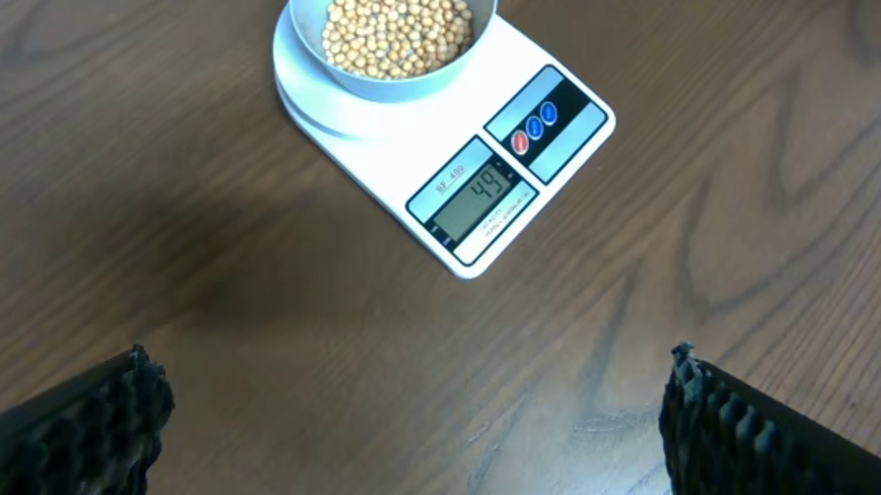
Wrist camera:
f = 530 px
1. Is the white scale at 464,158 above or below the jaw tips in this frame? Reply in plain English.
In the frame, the white scale at 464,158 is above the jaw tips.
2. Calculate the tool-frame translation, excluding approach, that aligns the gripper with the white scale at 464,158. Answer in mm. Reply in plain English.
The in-plane displacement from the gripper axis to the white scale at 464,158 amounts to 30 mm right and 53 mm down.
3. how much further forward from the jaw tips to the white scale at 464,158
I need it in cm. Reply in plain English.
The forward distance from the fingertips along the gripper's axis to the white scale at 464,158 is 24.5 cm.
